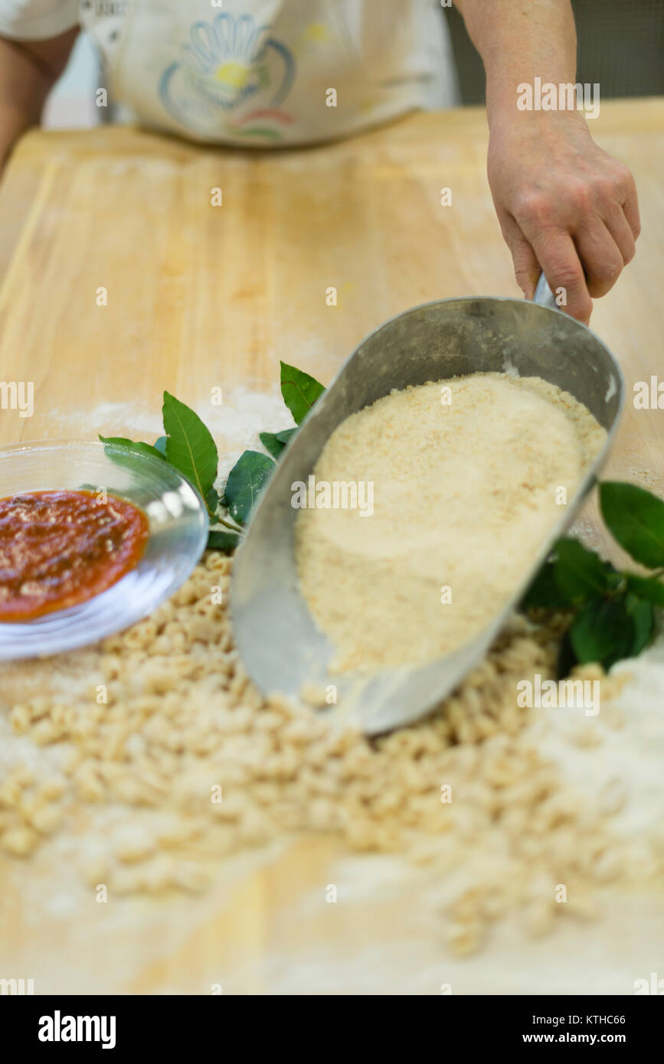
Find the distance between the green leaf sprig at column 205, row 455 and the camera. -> about 723 millimetres
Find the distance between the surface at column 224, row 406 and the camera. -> about 828 millimetres
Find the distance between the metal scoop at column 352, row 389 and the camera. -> about 707 millimetres
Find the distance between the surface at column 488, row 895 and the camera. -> about 579 millimetres
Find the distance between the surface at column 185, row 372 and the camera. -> about 860 millimetres
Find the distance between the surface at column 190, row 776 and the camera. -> about 612 millimetres
